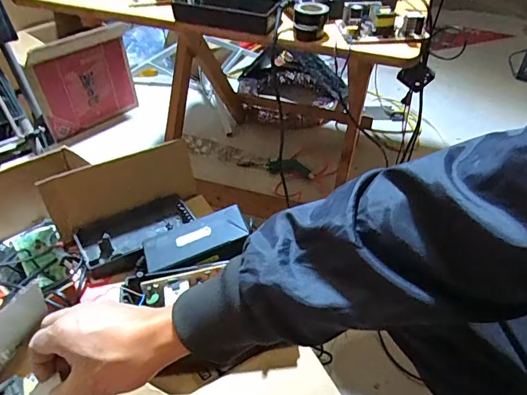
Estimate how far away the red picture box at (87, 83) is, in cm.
123.7
